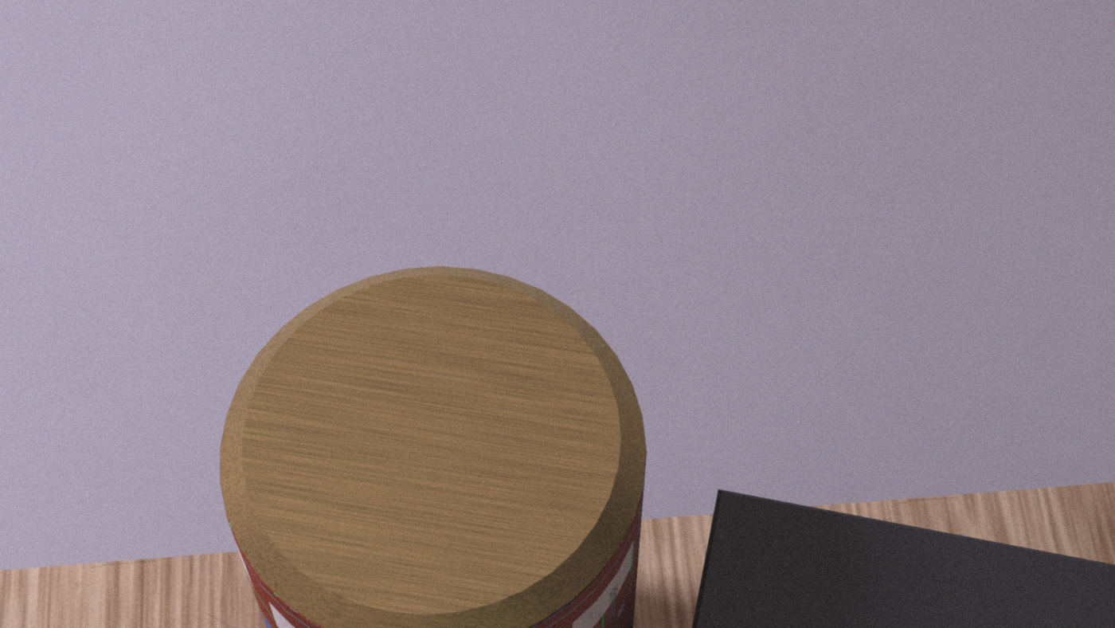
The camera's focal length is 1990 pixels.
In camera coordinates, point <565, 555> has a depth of 294 mm.
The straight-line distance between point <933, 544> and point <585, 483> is 64 mm.
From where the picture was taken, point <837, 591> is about 322 mm away.
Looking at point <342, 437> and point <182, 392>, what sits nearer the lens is point <342, 437>.
